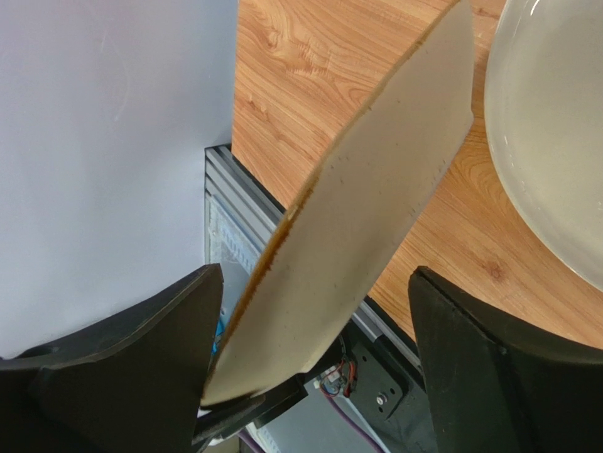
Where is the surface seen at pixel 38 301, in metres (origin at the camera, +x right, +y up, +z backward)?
(-0.379, -0.109, -0.594)

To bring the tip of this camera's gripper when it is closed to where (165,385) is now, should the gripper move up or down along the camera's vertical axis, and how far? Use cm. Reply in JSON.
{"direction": "down", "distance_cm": 2.0}

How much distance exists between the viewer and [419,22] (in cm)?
25.3

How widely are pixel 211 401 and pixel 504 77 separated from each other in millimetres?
208

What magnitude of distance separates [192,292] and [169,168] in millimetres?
497

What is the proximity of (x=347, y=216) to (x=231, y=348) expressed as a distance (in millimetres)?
46

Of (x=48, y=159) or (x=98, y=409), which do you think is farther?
(x=48, y=159)

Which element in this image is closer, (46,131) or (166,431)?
(166,431)

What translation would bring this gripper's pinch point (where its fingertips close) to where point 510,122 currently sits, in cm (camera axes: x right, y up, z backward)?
(11.0, 7.4, -6.7)

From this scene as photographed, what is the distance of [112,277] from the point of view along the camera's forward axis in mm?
642

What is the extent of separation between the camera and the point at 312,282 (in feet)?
0.358

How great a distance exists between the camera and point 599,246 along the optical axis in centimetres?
20.1

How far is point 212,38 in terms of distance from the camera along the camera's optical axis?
1.594 ft

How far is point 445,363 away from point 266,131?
375 mm

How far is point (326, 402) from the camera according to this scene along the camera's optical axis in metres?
0.512

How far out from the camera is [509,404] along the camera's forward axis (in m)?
0.067

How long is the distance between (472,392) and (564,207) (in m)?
0.169

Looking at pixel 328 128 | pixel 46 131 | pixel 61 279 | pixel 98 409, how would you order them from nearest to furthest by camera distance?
pixel 98 409 < pixel 328 128 < pixel 46 131 < pixel 61 279

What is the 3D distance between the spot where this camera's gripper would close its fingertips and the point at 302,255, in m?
0.050

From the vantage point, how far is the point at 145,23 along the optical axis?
43.3 centimetres

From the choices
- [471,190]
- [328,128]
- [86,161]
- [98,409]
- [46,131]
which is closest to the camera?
[98,409]

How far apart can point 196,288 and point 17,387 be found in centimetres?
6.8

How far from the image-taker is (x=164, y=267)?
0.697 m

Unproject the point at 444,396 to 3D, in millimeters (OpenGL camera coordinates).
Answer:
(37, -44, -103)

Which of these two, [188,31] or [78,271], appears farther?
[78,271]

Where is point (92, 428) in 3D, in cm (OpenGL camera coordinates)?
(-3.3, -3.2, -6.5)

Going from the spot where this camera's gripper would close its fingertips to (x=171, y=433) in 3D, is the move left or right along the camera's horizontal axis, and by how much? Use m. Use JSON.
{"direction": "left", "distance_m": 0.036}
